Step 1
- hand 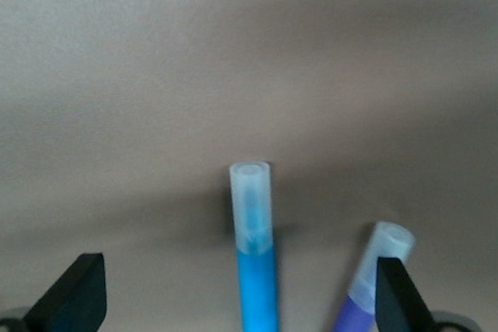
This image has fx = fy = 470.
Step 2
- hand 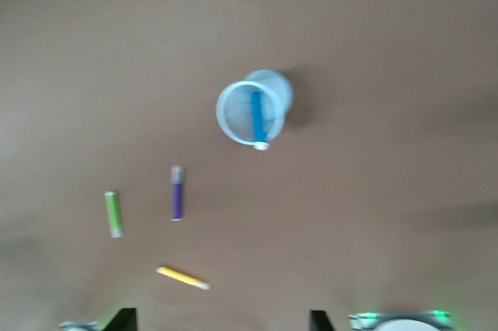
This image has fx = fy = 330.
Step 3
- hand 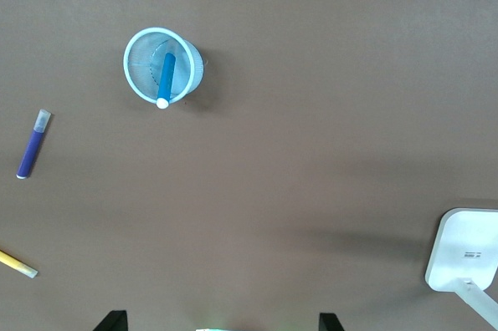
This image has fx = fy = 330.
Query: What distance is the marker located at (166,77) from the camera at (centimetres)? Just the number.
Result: 42.1
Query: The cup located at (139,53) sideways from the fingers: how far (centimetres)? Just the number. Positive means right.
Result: -13.2
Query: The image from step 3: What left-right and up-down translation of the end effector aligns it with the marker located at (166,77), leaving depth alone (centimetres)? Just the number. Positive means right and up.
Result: -9.2, 19.0
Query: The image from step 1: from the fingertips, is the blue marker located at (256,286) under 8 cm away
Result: yep
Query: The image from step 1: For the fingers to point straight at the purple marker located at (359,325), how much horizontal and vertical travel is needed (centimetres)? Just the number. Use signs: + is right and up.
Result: 4.7, -4.1
